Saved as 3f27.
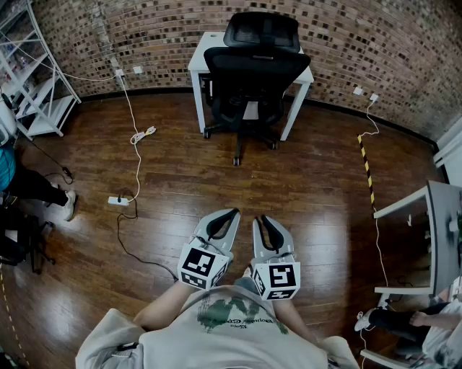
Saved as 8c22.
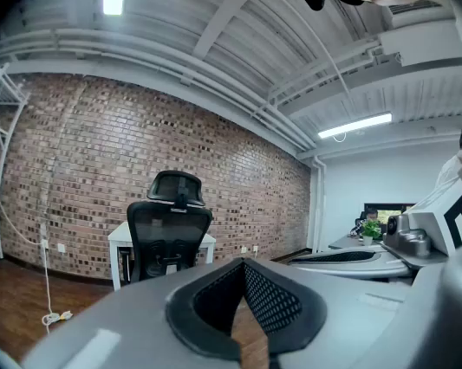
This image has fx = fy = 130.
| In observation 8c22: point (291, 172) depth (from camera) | 8.8 ft |
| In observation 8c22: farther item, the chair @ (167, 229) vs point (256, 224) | Point (256, 224) |
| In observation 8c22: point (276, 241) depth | 7.4 ft |
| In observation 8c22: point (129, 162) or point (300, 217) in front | Point (129, 162) |
